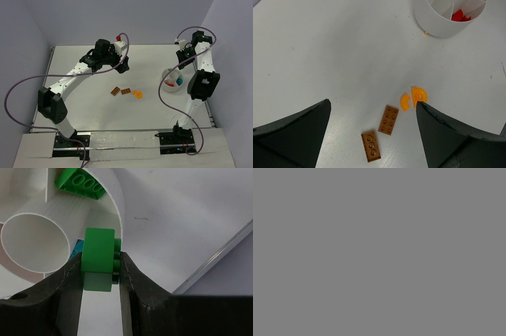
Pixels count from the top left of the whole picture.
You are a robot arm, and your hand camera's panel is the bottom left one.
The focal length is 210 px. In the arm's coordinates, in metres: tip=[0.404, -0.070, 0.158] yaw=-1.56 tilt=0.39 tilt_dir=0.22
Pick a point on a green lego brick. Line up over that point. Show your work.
Green lego brick: at (99, 255)
Going straight down, the gripper lands at: (101, 256)
Offset right in the image ≈ 0.000 m
Offset up in the image ≈ 0.010 m
Image right, in the arm's axes = (cos(yaw), sin(yaw)) = (cos(-1.56), sin(-1.56)) = (0.011, -1.000)
Image up, in the arm's axes = (-sin(yaw), cos(yaw)) = (1.000, 0.011)
Move = offset right × image right + offset up × image up = 0.000 × (0.011, -1.000) + 0.010 × (1.000, 0.011) = (0.010, 0.000) m
Target = tip + move = (0.404, -0.070) + (0.010, 0.000) = (0.414, -0.070) m
Distance to move = √(0.010² + 0.000²) = 0.010 m
Lined up already (within 0.02 m)? 0.010 < 0.02, so yes
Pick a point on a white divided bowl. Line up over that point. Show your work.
White divided bowl: at (110, 190)
Going straight down, the gripper lands at: (101, 256)
Offset right in the image ≈ 0.000 m
Offset up in the image ≈ 0.029 m
Image right, in the arm's axes = (cos(yaw), sin(yaw)) = (cos(-1.56), sin(-1.56)) = (0.011, -1.000)
Image up, in the arm's axes = (-sin(yaw), cos(yaw)) = (1.000, 0.011)
Move = offset right × image right + offset up × image up = 0.000 × (0.011, -1.000) + 0.029 × (1.000, 0.011) = (0.029, 0.000) m
Target = tip + move = (0.404, -0.070) + (0.029, 0.000) = (0.433, -0.070) m
Distance to move = √(0.029² + 0.000²) = 0.029 m
Lined up already (within 0.02 m)? 0.029 ≥ 0.02, so no
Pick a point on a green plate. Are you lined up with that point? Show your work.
Green plate: at (80, 182)
Going straight down, the gripper lands at: (101, 256)
Offset right in the image ≈ -0.030 m
Offset up in the image ≈ 0.030 m
Image right, in the arm's axes = (cos(yaw), sin(yaw)) = (cos(-1.56), sin(-1.56)) = (0.011, -1.000)
Image up, in the arm's axes = (-sin(yaw), cos(yaw)) = (1.000, 0.011)
Move = offset right × image right + offset up × image up = -0.030 × (0.011, -1.000) + 0.030 × (1.000, 0.011) = (0.030, 0.030) m
Target = tip + move = (0.404, -0.070) + (0.030, 0.030) = (0.434, -0.040) m
Distance to move = √(0.030² + 0.030²) = 0.042 m
Lined up (within 0.02 m)? 0.042 ≥ 0.02, so no
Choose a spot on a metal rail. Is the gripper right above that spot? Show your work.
Metal rail: at (234, 236)
Going straight down, the gripper lands at: (101, 256)
Offset right in the image ≈ 0.166 m
Offset up in the image ≈ -0.062 m (measured in the arm's xy plane; from this camera angle, the point appears above the landing spot)
Image right, in the arm's axes = (cos(yaw), sin(yaw)) = (cos(-1.56), sin(-1.56)) = (0.011, -1.000)
Image up, in the arm's axes = (-sin(yaw), cos(yaw)) = (1.000, 0.011)
Move = offset right × image right + offset up × image up = 0.166 × (0.011, -1.000) + (-0.062) × (1.000, 0.011) = (-0.060, -0.167) m
Target = tip + move = (0.404, -0.070) + (-0.060, -0.167) = (0.344, -0.237) m
Distance to move = √((-0.060)² + (-0.167)²) = 0.177 m
Lined up (within 0.02 m)? 0.177 ≥ 0.02, so no
